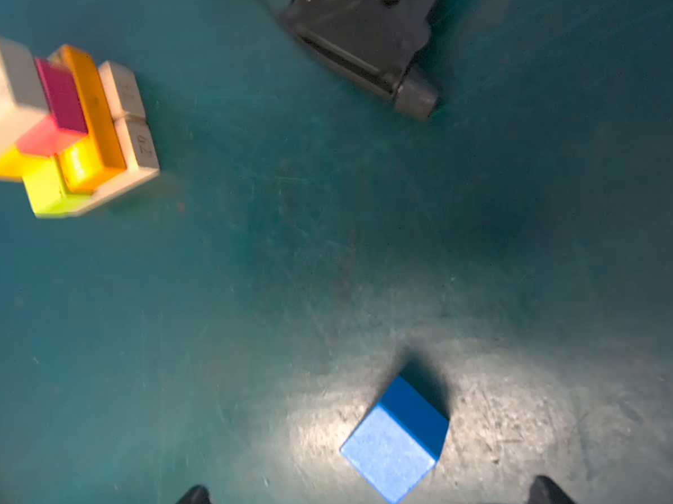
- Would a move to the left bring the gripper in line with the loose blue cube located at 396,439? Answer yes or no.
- no
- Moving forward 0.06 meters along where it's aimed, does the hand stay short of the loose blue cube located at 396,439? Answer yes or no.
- no
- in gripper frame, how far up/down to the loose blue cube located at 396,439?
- down by 0.026 meters
